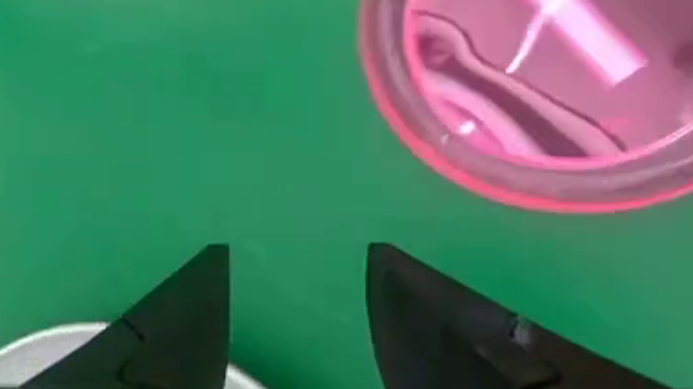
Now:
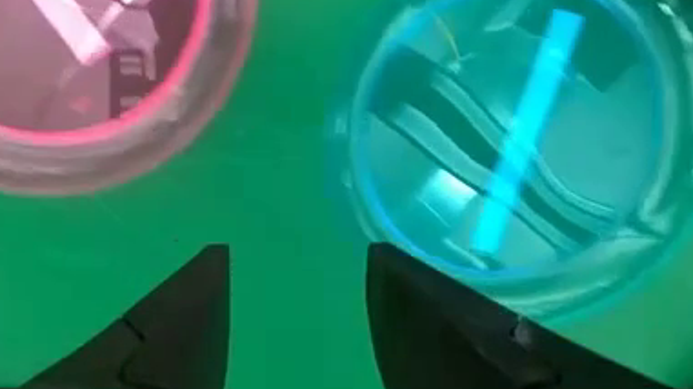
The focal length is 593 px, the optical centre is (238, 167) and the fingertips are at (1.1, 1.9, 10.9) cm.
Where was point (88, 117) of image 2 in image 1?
[659, 129]
